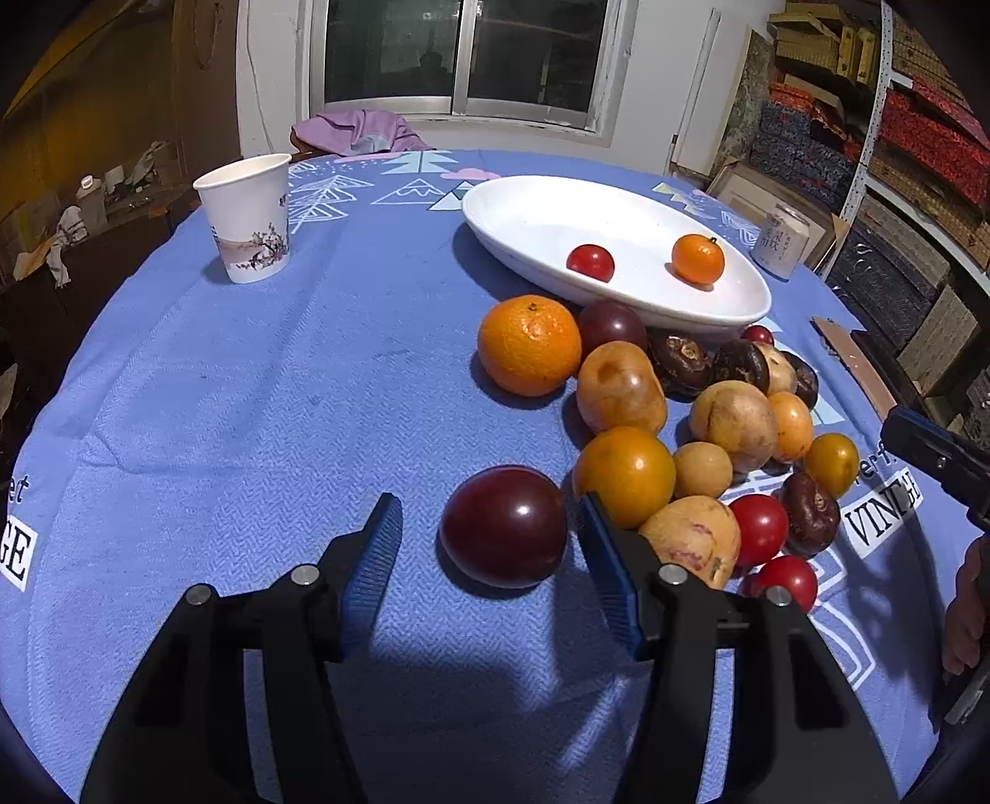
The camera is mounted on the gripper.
(1) How far away does the white oval plate at (538, 216) sit from the point where this was shot?
Solution: Approx. 12.4 inches
(2) Can you see whether the small orange at (697, 258) or the paper cup at (247, 216) is farther from the camera?
Solution: The small orange
(3) need width of the dark red plum at (505, 526)
Solution: Approx. 1.4 inches
(4) Could you check which is nearer to the camera, the dark red plum at (505, 526) or the red tomato at (590, 261)?
Solution: The dark red plum
